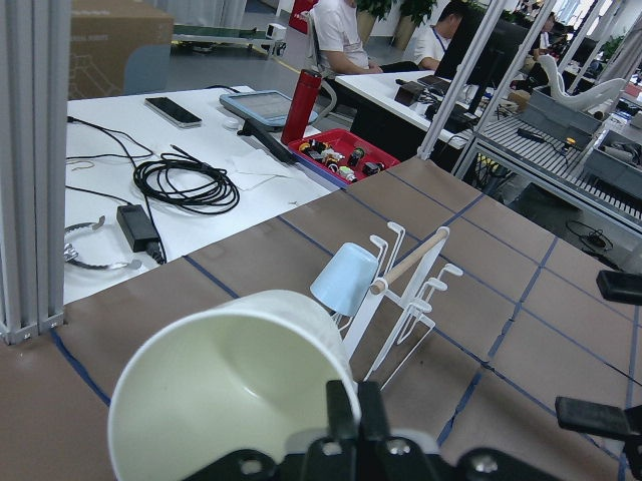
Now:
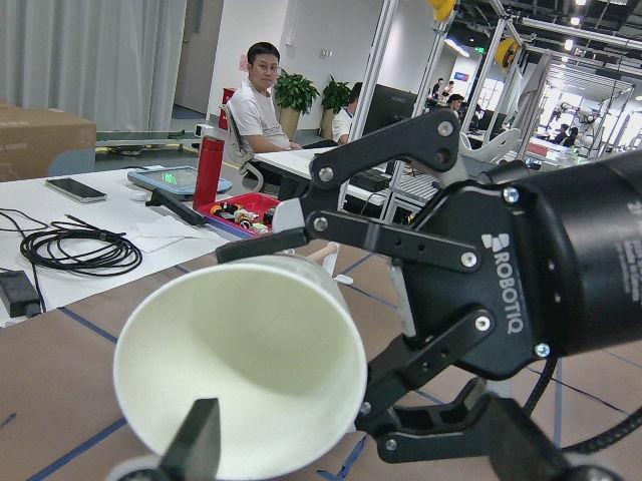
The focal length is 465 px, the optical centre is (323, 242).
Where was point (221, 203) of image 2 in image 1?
[309, 140]
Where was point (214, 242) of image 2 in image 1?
[302, 182]
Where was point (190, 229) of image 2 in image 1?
[279, 167]
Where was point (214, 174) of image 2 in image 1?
[306, 110]
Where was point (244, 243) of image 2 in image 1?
moved
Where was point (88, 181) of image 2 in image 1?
[184, 103]
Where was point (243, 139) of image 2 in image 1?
[322, 54]
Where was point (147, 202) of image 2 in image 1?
[239, 132]
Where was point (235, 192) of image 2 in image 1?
[320, 126]
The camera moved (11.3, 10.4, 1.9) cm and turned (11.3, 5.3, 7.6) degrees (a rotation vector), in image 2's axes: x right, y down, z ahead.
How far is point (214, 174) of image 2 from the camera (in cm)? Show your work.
Same point in image 1: (306, 110)
Lens distortion: small
Corrected for the turn = (306, 110) rotated by (-11.3, -5.3, -7.6) degrees = (253, 210)
Shift in x = 253 - 214 = 39 px
Pixels from centre = 253 - 323 = -70 px
Depth = (focal length * move right - pixels from centre * move ahead) / shift = (465 * 11.3 - (-70) * 1.9) / 39 = (5254.5 - (-133)) / 39 = 5387.5 / 39 = 138.1 cm
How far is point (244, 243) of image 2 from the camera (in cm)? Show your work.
Same point in image 1: it moved, so can't triangulate
Estimated depth ≈ 20.1 cm
